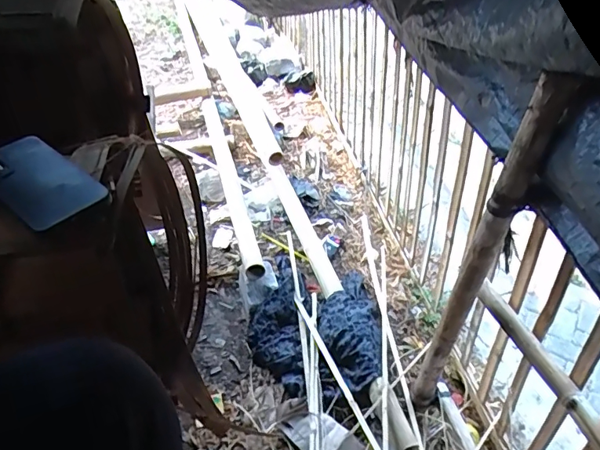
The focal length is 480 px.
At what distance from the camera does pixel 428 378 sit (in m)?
1.223

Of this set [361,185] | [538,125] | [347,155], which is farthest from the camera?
[347,155]

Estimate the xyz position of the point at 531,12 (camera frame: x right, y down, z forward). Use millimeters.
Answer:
(271, -249, 569)

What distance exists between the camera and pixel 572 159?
2.262ft

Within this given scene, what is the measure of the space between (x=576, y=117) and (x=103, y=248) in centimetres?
67.3

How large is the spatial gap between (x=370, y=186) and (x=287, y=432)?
125.7 cm

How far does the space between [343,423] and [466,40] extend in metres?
0.949

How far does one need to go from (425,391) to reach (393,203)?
88.6 cm

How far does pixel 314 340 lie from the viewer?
1.471 meters

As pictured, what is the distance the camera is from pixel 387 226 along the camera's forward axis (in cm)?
200.2

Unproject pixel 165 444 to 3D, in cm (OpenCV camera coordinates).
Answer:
(-9.6, 15.7, 34.5)

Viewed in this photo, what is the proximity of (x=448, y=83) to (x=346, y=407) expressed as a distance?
2.888 ft

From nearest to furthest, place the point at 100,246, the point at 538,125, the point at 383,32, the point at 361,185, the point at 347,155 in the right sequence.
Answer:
the point at 100,246 < the point at 538,125 < the point at 383,32 < the point at 361,185 < the point at 347,155

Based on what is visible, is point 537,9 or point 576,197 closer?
point 537,9

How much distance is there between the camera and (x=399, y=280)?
1.753 metres

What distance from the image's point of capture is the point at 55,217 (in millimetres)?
455

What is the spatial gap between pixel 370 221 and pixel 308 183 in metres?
0.404

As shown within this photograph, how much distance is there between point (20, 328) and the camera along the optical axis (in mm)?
441

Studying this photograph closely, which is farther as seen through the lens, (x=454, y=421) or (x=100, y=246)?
(x=454, y=421)

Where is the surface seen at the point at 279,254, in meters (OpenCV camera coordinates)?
(-0.080, 0.115, 1.893)

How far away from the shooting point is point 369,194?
2213 millimetres

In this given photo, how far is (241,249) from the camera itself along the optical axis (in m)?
1.908

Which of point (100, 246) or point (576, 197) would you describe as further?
point (576, 197)
